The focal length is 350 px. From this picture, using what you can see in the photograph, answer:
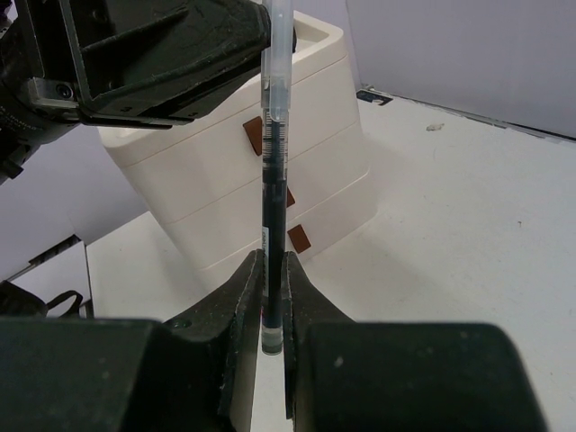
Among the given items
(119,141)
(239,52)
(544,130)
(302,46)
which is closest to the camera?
(239,52)

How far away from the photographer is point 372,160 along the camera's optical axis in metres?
0.62

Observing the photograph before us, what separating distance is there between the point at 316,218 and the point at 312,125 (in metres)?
0.12

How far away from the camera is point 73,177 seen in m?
0.66

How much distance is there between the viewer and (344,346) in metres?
0.03

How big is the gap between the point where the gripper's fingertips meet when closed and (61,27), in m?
0.14

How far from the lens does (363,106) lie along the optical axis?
77.7 cm

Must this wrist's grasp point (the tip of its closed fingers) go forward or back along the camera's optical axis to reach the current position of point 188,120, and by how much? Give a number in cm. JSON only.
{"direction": "forward", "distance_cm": 3.7}

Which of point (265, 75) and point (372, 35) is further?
point (372, 35)

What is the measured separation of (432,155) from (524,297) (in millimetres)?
288

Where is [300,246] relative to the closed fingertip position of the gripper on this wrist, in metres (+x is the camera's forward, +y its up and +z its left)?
(0.312, -0.016, -0.022)

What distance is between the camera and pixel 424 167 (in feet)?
1.84

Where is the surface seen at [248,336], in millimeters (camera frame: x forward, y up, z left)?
(105, -34, 12)

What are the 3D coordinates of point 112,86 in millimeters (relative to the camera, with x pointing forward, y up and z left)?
(147, 57, 74)

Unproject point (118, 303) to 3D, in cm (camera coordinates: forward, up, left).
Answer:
(53.9, -12.7, 26.2)

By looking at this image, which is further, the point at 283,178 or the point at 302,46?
the point at 302,46

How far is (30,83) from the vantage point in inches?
5.50

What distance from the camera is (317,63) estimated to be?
0.36 m

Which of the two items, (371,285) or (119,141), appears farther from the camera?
(371,285)

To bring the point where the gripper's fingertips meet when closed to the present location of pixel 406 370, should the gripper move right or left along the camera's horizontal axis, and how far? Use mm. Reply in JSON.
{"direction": "right", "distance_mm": 17}

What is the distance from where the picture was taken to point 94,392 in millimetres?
30

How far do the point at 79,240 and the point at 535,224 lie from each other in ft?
2.60

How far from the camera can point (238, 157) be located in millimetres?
371

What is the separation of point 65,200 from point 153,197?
43.4cm

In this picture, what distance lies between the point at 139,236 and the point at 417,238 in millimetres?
491

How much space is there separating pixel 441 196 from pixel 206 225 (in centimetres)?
33.2

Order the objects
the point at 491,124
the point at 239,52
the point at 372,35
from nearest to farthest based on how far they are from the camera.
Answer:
the point at 239,52, the point at 491,124, the point at 372,35
